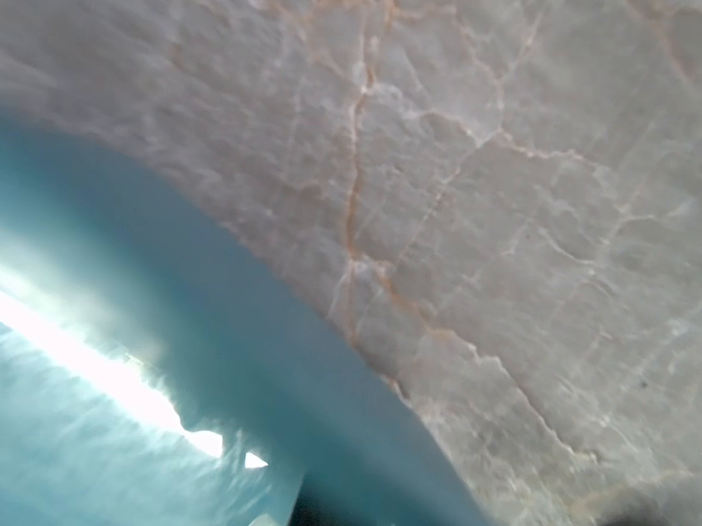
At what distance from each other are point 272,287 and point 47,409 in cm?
5.5

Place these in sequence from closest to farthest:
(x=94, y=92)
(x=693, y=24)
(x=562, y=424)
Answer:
(x=94, y=92) → (x=693, y=24) → (x=562, y=424)

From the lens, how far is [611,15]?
88mm

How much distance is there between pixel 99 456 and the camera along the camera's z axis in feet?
0.288

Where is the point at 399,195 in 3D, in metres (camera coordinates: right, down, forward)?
(0.010, -0.014, 0.089)

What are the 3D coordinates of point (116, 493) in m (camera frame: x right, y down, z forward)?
(-0.056, 0.051, 0.091)

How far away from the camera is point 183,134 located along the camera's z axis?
7.7 cm

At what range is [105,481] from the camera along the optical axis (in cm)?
9.0

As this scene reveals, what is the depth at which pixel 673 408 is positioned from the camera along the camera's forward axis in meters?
0.123

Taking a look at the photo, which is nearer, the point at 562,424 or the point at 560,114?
the point at 560,114

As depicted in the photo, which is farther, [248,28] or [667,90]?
[667,90]

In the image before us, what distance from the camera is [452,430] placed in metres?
0.110

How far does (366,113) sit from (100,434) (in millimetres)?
88

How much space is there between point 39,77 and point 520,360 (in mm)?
121

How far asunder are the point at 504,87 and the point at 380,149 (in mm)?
29

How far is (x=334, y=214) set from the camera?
8.7 cm

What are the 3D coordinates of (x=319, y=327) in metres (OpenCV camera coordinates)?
(-0.008, 0.014, 0.093)

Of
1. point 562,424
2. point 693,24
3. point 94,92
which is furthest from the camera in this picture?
point 562,424

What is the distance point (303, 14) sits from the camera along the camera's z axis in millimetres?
76

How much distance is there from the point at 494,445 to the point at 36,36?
0.136 metres

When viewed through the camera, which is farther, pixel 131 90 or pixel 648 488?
pixel 648 488

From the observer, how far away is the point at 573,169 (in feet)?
0.314
